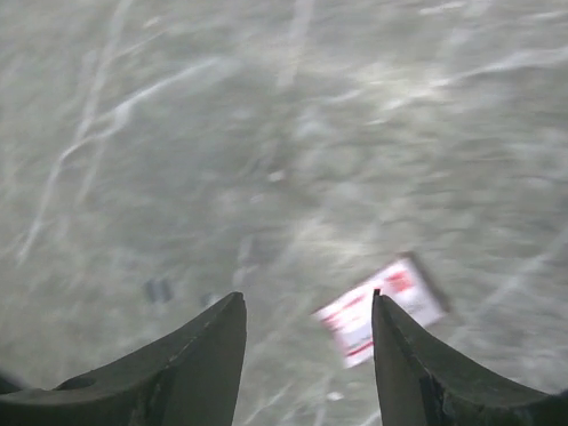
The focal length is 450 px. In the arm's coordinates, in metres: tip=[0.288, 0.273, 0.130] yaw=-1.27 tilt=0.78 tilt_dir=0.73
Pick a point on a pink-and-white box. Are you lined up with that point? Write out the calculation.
Pink-and-white box: at (400, 281)
Where the gripper would land if lowered vertically: (393, 246)
Gap right in the picture ~ 0.007 m
Gap up in the picture ~ -0.018 m
Picture right, in the arm's axes = (cos(yaw), sin(yaw)) = (cos(-1.27), sin(-1.27)) = (0.296, -0.955)
Picture up, in the arm's axes = (-sin(yaw), cos(yaw)) = (0.955, 0.296)
Move = gap right * picture right + gap up * picture up = 0.007 * (0.296, -0.955) + (-0.018) * (0.955, 0.296) = (-0.015, -0.012) m
Target = tip + move = (0.288, 0.273) + (-0.015, -0.012) = (0.273, 0.261) m
Length of the move = sqrt((-0.015)**2 + (-0.012)**2) = 0.019 m
Lined up (within 0.02 m)? 0.019 < 0.02, so yes
